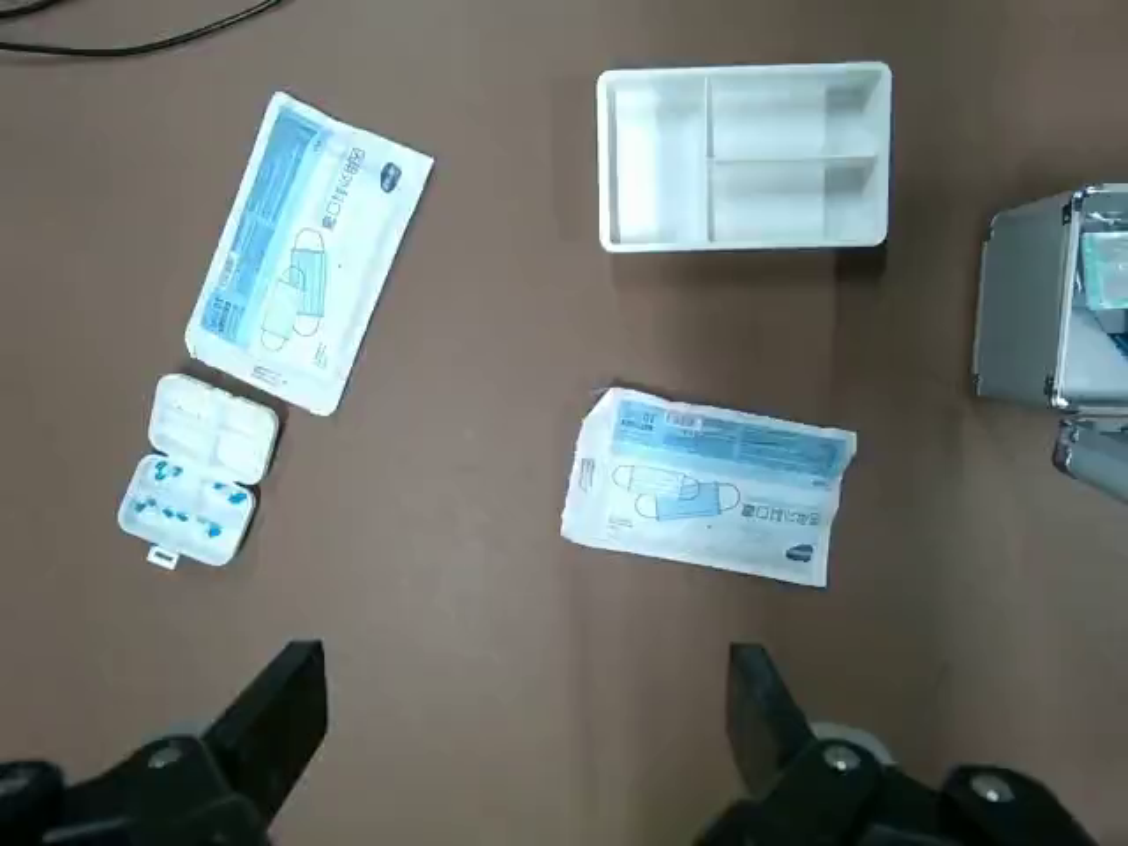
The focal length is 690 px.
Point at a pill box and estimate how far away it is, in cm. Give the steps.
Location: (189, 501)
Endpoints: (168, 569), (223, 392)
Apparent size = sqrt((223 - 168)^2 + (569 - 392)^2) = 185 px
True size: about 17.5 cm
Distance from the camera = focal length * true size / apparent size = 690 * 17.5 / 185 = 65.3 cm
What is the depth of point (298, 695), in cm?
12.7
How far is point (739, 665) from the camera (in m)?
0.133
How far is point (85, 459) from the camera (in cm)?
63.3
